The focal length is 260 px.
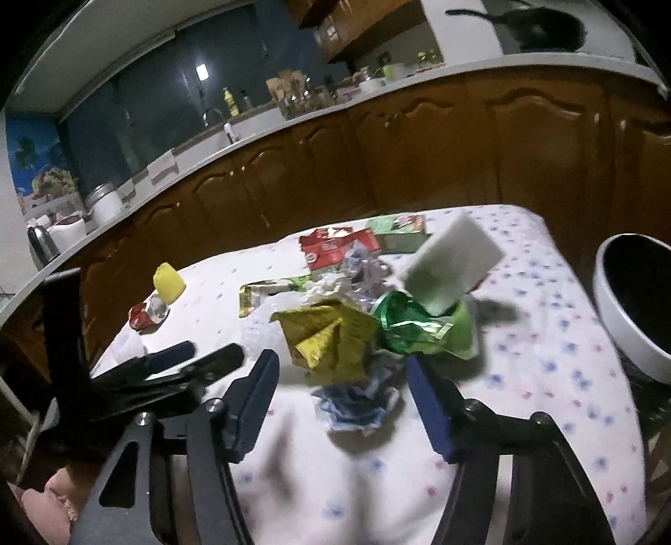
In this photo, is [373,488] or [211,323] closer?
[373,488]

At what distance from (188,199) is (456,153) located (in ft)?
4.361

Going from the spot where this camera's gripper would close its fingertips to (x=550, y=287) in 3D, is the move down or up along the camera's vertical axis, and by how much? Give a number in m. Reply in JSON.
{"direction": "up", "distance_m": 0.036}

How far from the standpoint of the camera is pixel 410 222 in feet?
1.072

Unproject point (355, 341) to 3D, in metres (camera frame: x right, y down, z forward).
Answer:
(0.008, 0.032, 0.153)

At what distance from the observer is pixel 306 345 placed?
0.144 metres

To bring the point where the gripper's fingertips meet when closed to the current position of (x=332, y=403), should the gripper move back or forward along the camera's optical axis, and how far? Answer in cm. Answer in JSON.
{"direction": "forward", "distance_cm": 3.0}

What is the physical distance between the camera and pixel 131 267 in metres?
1.113

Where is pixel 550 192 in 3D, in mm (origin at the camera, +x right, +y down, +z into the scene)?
(567, -256, 490)

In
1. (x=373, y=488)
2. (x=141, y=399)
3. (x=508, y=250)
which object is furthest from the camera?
(x=508, y=250)

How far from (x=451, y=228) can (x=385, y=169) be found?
4.129 feet

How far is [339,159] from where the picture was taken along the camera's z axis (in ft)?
4.583

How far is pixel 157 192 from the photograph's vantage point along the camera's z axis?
1.103 metres

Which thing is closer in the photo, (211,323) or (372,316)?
(372,316)

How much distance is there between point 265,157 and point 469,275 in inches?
54.60

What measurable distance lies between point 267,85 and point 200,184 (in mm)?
941

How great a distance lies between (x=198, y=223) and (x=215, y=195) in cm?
18.9

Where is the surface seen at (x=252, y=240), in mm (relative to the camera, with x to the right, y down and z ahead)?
(-519, -275, 1439)

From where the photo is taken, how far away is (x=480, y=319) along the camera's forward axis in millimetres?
205

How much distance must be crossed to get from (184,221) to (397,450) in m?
1.509

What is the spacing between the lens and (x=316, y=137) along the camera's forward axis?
129.2cm

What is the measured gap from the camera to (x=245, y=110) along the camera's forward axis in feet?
4.941

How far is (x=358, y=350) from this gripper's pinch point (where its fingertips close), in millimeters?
27

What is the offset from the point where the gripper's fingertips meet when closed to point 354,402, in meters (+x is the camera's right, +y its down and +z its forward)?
(0.008, 0.039, 0.028)

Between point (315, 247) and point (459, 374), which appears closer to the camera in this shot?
point (459, 374)

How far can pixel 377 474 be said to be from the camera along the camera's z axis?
0.442 feet

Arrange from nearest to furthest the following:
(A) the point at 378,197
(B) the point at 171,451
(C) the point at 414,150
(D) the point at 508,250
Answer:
(B) the point at 171,451 < (D) the point at 508,250 < (C) the point at 414,150 < (A) the point at 378,197
